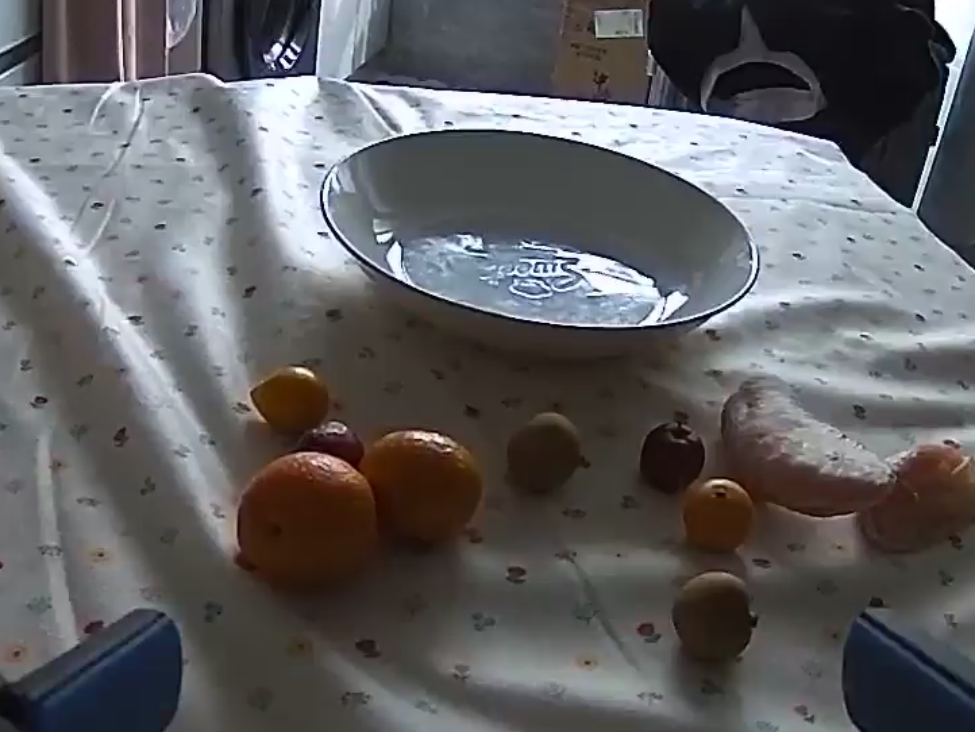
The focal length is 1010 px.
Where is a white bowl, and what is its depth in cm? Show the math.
Pixel: (524, 242)
Edge pixels: (322, 200), (752, 286)
Span in the image = sqrt((752 - 322)^2 + (286 - 200)^2) = 439 px
Real span: about 20.4 cm
Distance from the camera = focal length * real span / span in the image = 1010 * 20.4 / 439 = 46.9 cm
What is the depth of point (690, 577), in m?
0.337
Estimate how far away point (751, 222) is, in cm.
60.4
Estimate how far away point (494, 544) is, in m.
0.340
